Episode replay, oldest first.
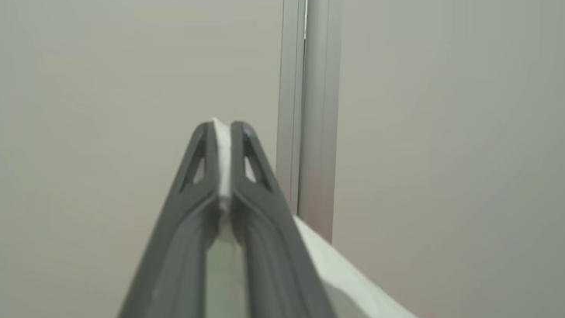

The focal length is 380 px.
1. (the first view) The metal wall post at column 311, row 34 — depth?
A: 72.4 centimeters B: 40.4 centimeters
B
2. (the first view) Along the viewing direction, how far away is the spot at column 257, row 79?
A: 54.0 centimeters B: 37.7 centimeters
B
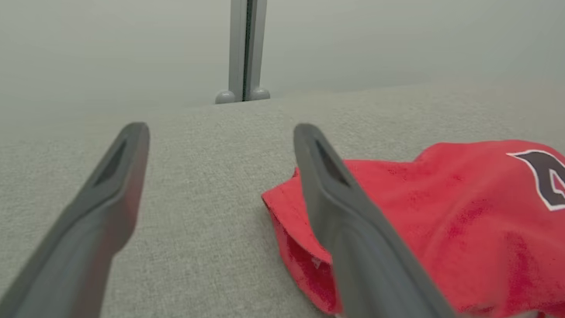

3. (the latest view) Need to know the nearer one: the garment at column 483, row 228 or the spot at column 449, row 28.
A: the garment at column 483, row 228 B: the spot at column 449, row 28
A
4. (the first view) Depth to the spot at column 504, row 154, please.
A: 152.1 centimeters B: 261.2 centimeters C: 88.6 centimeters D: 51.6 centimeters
D
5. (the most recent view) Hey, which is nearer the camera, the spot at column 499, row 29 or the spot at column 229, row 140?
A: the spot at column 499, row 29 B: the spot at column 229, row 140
B
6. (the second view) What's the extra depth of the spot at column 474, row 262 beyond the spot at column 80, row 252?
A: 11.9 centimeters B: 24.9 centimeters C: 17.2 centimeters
A
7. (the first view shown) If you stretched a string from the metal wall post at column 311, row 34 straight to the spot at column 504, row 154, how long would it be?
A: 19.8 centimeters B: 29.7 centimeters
B
